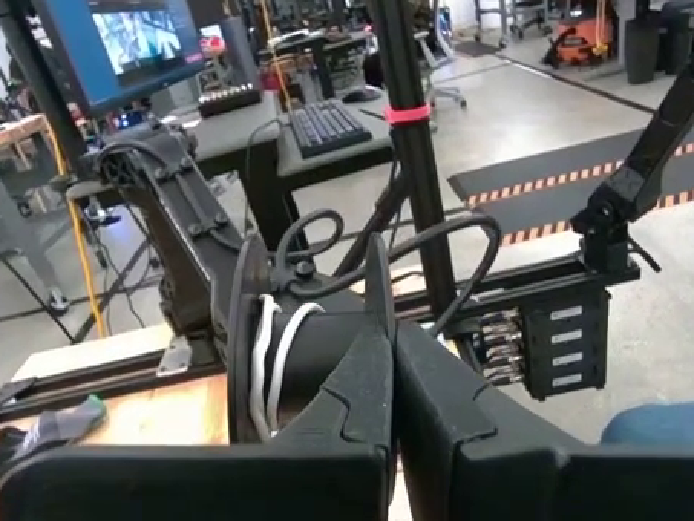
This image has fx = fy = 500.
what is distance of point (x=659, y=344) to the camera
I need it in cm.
roughly 158.4 cm
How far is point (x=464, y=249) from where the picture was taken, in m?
roughly 2.283 m
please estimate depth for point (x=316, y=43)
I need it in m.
roughly 3.317 m
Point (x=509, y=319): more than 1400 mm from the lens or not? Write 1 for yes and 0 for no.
0
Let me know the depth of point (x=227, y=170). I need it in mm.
roughly 1043 mm
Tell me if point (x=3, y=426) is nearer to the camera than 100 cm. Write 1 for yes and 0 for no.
1
